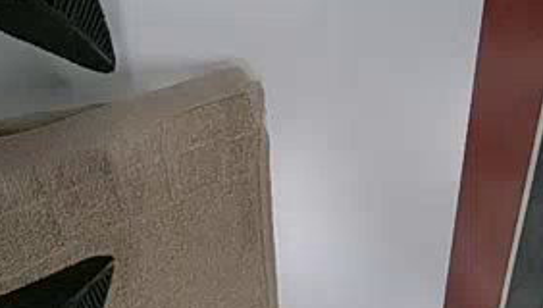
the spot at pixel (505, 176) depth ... 256.9 cm
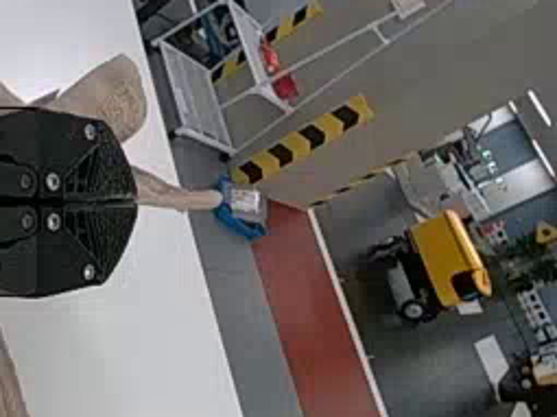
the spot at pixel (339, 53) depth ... 228.7 cm
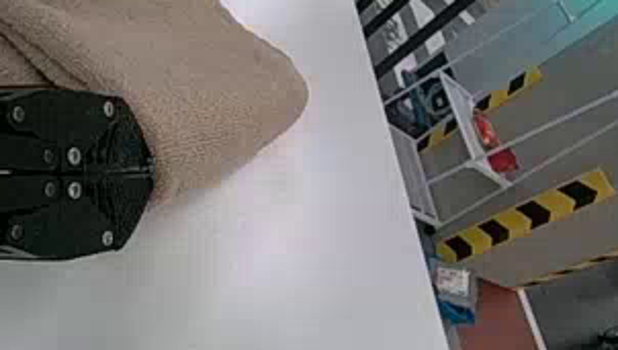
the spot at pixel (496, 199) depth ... 204.8 cm
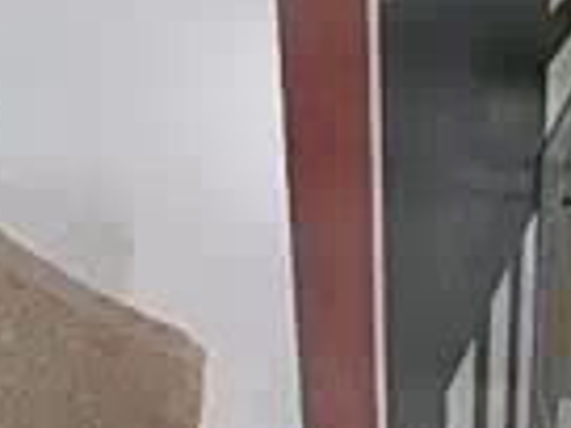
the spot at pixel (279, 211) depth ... 56.3 cm
